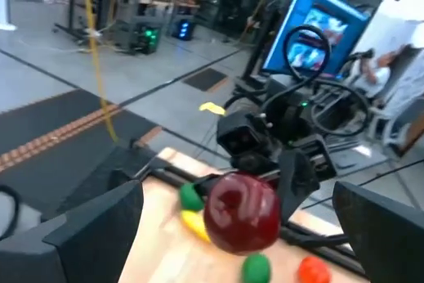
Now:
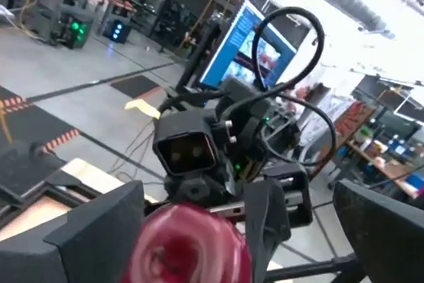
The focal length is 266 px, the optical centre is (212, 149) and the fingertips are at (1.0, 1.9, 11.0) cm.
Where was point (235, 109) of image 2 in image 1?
[270, 103]
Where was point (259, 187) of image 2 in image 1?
[287, 155]
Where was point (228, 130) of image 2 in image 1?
[264, 120]
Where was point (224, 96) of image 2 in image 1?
[267, 92]
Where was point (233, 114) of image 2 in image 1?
[269, 107]
